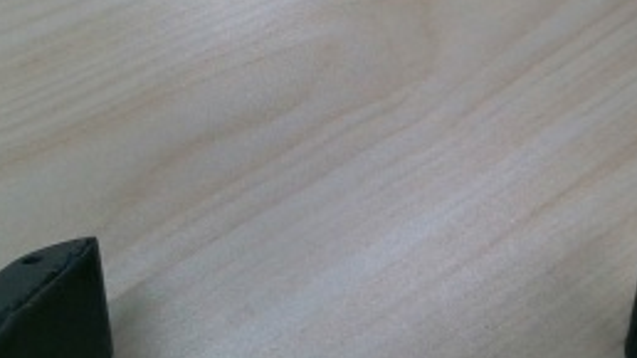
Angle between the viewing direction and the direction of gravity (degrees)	31
